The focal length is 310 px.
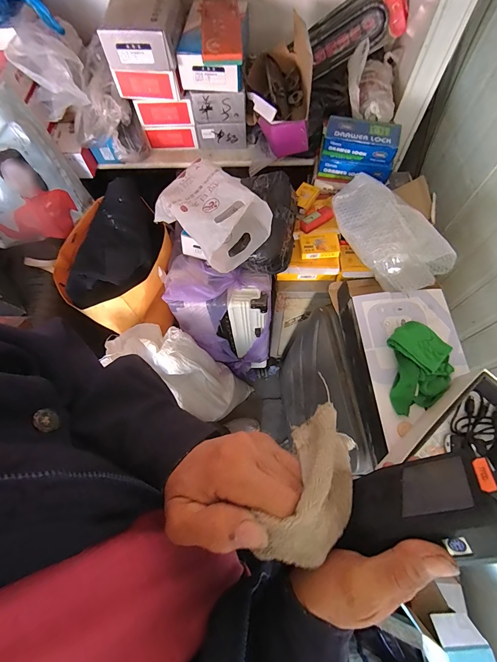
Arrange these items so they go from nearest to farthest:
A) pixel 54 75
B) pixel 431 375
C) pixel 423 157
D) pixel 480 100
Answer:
pixel 431 375
pixel 54 75
pixel 480 100
pixel 423 157

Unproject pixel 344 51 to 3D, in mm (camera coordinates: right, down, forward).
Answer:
(240, -698, 783)

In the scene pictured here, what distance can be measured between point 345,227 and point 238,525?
0.687 m

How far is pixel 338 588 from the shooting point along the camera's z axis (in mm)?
209

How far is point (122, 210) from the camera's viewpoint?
739mm

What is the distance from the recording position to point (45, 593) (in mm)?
152

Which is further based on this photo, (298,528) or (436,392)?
(436,392)

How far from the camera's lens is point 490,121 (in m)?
0.692

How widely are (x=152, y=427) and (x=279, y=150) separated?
0.707m

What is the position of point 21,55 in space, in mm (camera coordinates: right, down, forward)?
(-446, -542, 616)

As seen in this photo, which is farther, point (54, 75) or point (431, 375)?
point (54, 75)

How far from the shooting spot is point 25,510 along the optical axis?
0.160 m

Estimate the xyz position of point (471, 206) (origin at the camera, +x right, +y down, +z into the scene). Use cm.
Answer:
(54.0, -30.2, 76.1)

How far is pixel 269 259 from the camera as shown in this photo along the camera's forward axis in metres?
0.701

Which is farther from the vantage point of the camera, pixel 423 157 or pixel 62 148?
pixel 423 157

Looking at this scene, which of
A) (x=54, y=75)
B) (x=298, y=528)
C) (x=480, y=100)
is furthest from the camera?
(x=480, y=100)

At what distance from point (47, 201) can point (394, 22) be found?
0.897m

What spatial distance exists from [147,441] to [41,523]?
0.101 metres

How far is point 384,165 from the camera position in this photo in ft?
2.397

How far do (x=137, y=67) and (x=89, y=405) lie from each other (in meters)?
0.734

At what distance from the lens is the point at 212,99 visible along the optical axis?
28.77 inches

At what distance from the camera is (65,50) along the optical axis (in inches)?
26.09

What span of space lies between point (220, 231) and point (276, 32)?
0.569 m
